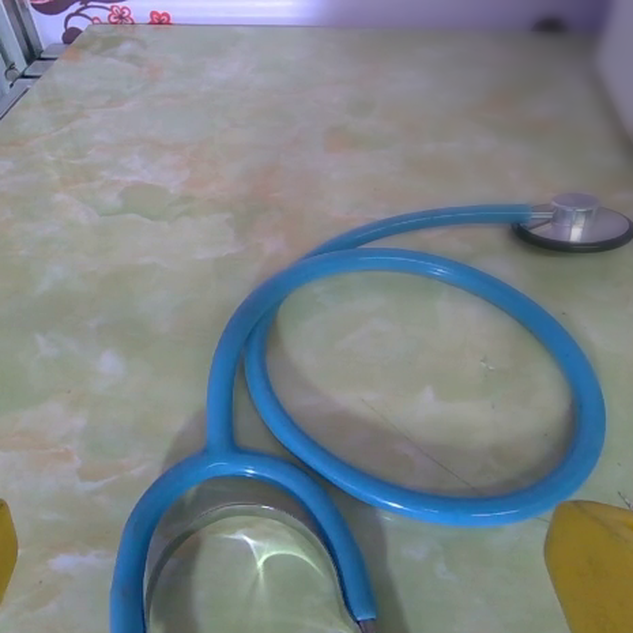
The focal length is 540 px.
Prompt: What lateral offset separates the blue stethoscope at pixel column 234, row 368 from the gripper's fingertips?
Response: 16 mm left

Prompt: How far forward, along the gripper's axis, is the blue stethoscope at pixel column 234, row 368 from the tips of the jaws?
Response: 86 mm

